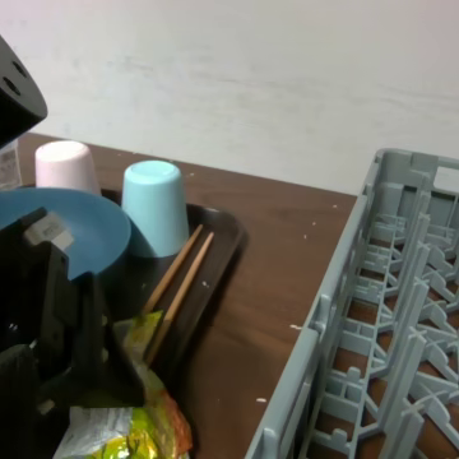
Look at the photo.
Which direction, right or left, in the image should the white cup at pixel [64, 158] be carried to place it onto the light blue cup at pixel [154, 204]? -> right
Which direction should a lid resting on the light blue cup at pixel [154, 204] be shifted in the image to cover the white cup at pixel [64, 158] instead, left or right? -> left
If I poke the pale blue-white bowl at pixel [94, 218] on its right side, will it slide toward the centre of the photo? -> no
